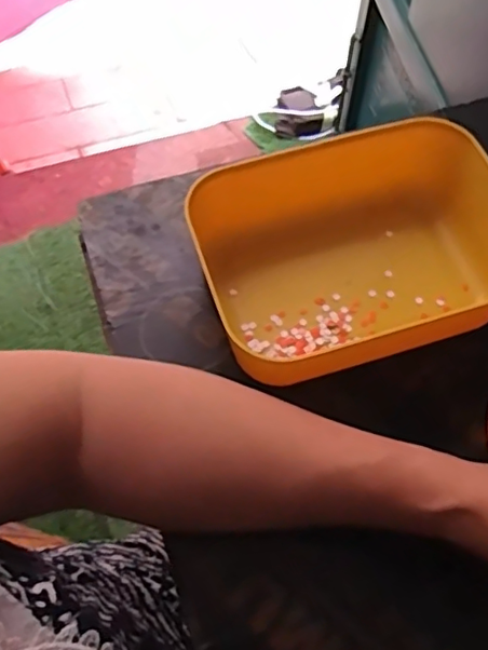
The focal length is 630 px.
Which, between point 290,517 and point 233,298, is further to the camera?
point 233,298

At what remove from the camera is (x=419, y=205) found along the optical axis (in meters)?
0.453

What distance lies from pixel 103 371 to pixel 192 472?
0.068 meters

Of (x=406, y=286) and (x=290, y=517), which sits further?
(x=406, y=286)

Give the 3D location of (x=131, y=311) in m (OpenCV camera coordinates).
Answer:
(-0.074, -0.008, 0.414)

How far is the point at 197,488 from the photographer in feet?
1.044

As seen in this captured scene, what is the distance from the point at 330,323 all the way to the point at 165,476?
6.01 inches

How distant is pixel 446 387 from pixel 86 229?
0.264 metres

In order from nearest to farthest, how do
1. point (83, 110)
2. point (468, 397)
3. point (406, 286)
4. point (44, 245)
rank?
point (468, 397), point (406, 286), point (44, 245), point (83, 110)

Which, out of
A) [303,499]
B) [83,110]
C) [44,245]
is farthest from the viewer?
[83,110]

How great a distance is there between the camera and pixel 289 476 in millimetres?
309

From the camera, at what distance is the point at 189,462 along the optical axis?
1.020 feet

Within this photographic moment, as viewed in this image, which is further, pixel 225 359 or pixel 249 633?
pixel 225 359

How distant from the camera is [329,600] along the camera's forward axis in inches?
12.86

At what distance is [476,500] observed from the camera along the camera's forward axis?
0.290 metres

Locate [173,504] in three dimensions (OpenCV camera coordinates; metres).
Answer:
(-0.037, 0.095, 0.326)

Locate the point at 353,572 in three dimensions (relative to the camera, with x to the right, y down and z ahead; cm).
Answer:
(5.9, 13.4, 33.4)

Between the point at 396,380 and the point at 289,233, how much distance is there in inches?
5.11

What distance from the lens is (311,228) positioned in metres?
0.445

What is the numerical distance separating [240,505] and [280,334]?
12.2 cm

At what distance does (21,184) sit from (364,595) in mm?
1464

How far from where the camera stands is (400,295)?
41.8 centimetres

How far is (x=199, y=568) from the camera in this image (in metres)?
0.331
